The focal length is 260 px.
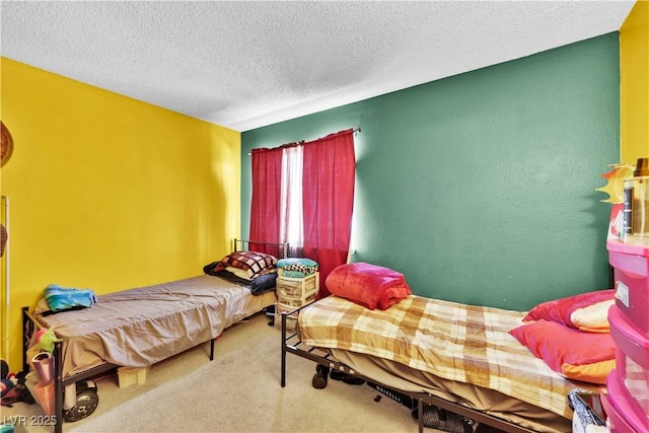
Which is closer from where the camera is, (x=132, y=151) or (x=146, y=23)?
(x=146, y=23)

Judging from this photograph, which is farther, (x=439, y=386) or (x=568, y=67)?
(x=568, y=67)

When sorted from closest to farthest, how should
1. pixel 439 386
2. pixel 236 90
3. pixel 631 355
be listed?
1. pixel 631 355
2. pixel 439 386
3. pixel 236 90

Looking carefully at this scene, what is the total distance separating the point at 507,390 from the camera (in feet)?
4.25

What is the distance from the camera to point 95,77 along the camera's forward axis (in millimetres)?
2422

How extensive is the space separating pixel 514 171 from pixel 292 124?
2.56 m

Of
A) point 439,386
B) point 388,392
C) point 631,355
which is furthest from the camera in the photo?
point 388,392

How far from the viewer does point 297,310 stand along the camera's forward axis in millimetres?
2117

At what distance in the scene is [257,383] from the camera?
213cm

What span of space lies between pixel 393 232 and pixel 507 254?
997 mm

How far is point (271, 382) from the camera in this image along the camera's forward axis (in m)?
2.14

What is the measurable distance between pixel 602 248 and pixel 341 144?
2.40 meters

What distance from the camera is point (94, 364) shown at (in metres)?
1.82

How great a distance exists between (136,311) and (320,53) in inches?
103

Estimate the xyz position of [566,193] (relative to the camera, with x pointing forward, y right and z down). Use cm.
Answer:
(199, 184, -18)

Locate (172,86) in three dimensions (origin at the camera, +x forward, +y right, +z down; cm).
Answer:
(261, -152, -130)

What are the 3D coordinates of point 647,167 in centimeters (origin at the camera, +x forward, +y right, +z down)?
(85, 105, -16)

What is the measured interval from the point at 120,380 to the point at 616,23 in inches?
175

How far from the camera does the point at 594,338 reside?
4.13 feet

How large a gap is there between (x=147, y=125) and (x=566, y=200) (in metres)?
4.10

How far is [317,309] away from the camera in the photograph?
208cm

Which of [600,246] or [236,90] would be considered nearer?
[600,246]

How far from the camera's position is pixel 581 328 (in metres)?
1.35
